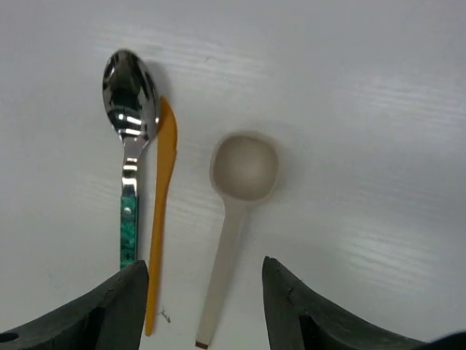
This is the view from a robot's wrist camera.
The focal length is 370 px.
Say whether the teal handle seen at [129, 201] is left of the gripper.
yep

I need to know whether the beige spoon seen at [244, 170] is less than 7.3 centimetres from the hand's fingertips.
nope

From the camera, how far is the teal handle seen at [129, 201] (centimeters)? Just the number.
27

